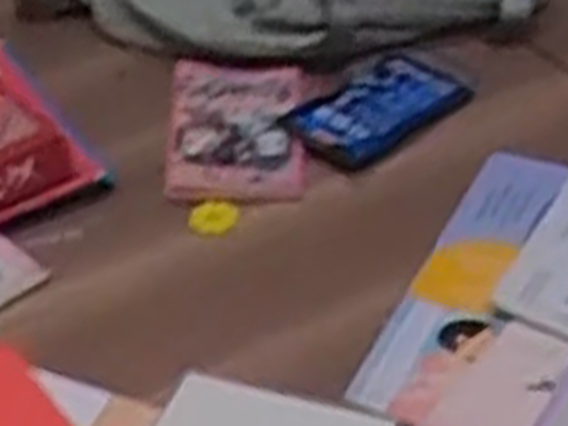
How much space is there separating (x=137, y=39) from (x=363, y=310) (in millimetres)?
333

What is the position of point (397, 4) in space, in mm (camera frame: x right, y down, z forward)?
(86, -159, 1076)

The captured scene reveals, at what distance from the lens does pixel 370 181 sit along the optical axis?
0.986m

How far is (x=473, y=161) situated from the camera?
1035 mm

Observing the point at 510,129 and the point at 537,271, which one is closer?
the point at 537,271

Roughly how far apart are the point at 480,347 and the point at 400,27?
331mm

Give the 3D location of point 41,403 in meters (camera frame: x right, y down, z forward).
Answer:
(-0.141, 0.112, 0.813)

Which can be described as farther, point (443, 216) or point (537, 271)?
point (443, 216)

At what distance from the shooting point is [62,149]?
0.925m

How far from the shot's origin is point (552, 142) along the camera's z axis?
105.0cm

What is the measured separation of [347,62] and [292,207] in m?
0.153

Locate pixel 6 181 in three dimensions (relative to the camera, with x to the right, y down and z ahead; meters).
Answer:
(-0.183, -0.021, 0.918)

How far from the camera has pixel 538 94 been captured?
3.394 feet

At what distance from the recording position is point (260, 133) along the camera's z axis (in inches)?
39.41

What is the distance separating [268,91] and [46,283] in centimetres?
24.3

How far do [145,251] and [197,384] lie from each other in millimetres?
154

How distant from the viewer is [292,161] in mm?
986

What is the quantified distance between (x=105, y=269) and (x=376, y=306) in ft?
0.585

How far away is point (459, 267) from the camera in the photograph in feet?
2.841

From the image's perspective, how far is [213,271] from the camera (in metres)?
0.948
